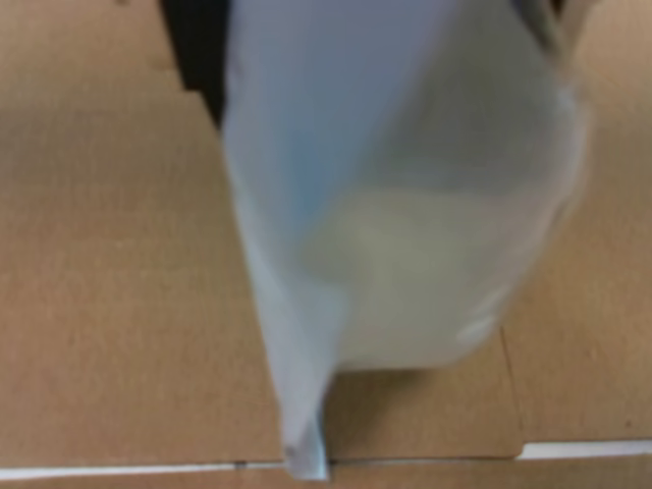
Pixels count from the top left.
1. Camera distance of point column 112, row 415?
95 mm.
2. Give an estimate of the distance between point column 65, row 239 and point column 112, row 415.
34 mm.
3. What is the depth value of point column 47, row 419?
94 mm.
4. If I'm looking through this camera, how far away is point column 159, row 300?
106 mm.
